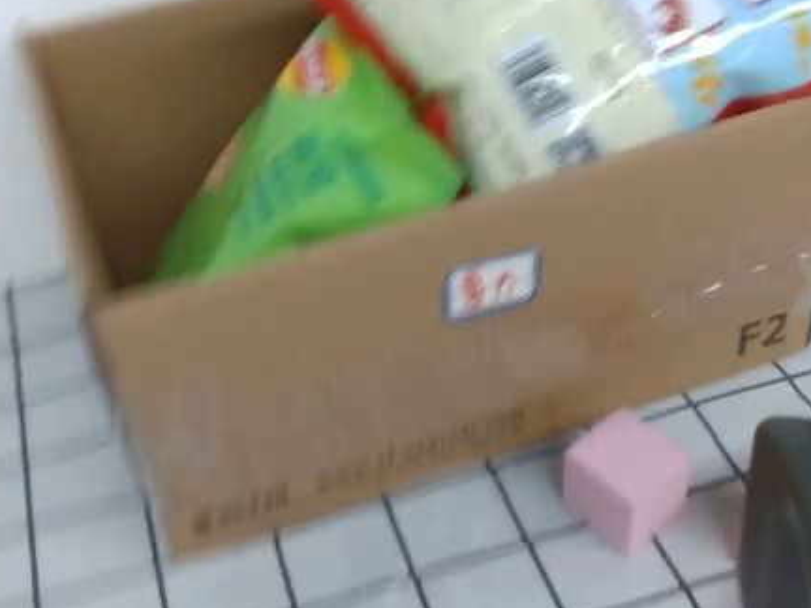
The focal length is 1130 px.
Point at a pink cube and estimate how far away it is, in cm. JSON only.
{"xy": [626, 481], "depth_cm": 44.3}
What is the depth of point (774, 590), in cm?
10.2
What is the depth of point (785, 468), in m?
0.101
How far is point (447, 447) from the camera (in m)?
0.480
